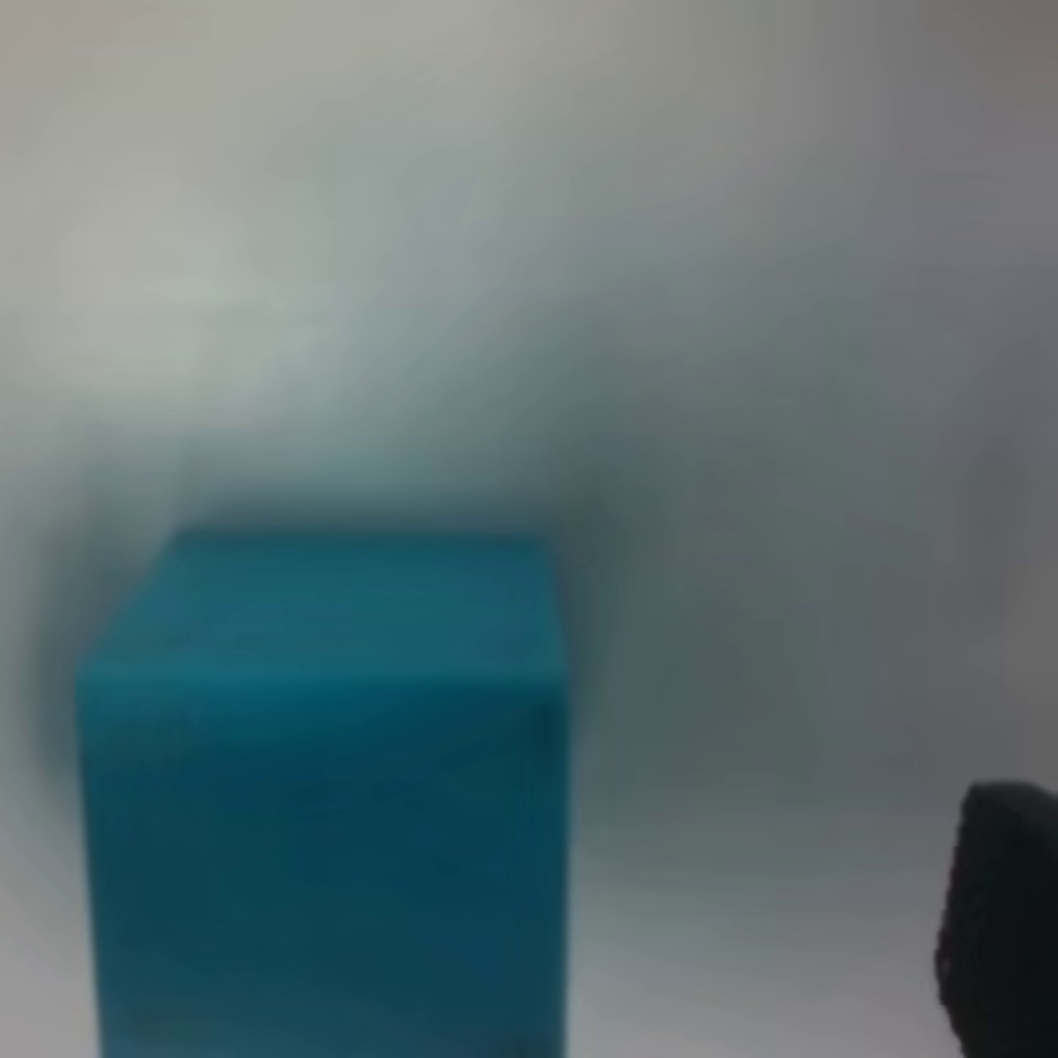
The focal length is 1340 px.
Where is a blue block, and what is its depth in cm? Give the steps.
Position in the image: (325, 717)
Edge pixels: (84, 796), (565, 796)
Size in pixels = 565 - 84 = 481 px
Real size ≈ 3.8 cm
Distance from the camera = focal length · real size / size in pixels = 1340 · 3.8 / 481 = 10.6 cm
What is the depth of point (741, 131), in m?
0.113
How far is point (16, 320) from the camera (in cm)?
11.9
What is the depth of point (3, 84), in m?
0.113
